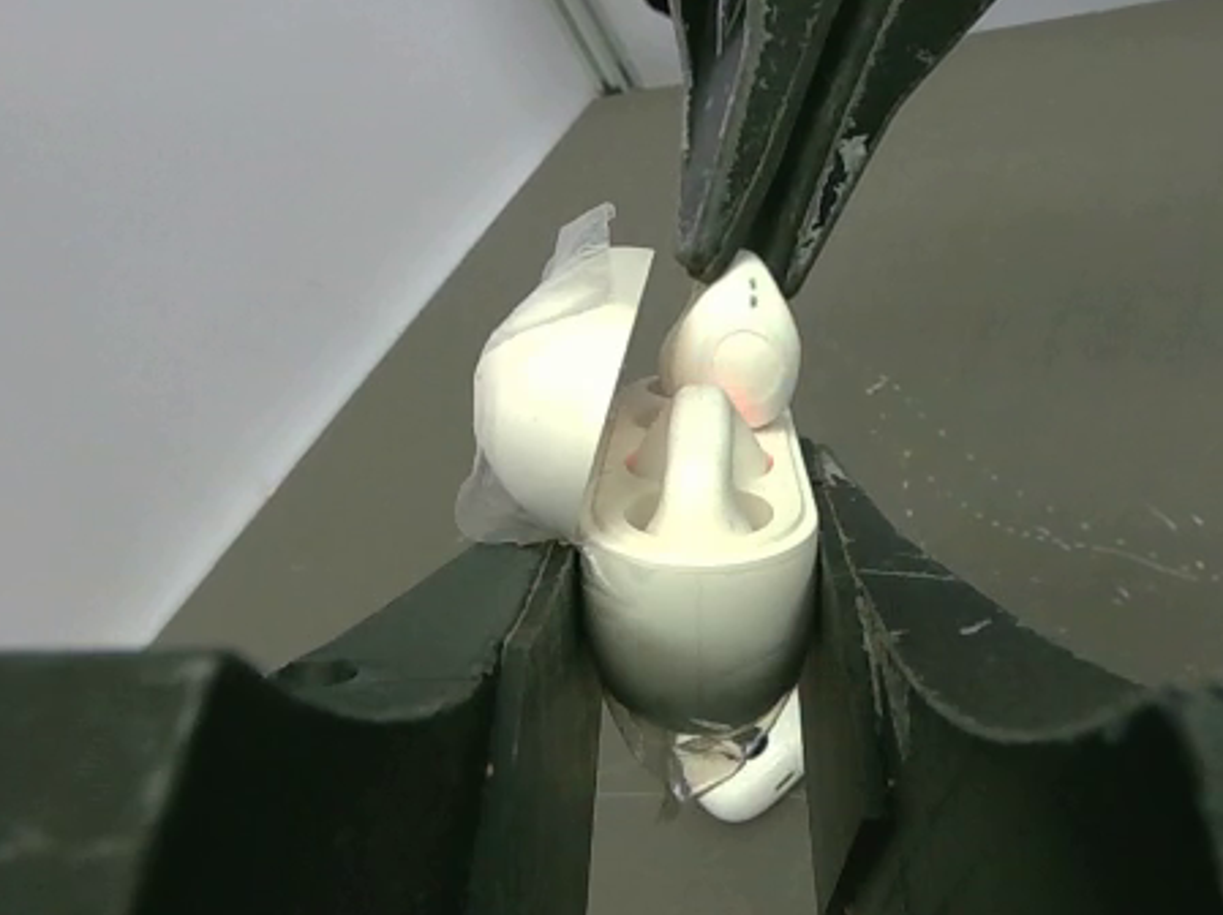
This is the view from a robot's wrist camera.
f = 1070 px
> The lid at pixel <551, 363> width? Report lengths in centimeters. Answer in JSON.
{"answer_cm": 1.4}
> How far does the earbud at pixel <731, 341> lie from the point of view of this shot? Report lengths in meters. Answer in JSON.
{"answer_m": 0.123}
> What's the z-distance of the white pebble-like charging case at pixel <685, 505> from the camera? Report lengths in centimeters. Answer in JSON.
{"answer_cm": 10.4}
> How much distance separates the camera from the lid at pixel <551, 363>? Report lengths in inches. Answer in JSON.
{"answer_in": 4.1}
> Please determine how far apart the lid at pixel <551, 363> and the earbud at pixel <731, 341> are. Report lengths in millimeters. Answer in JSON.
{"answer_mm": 27}
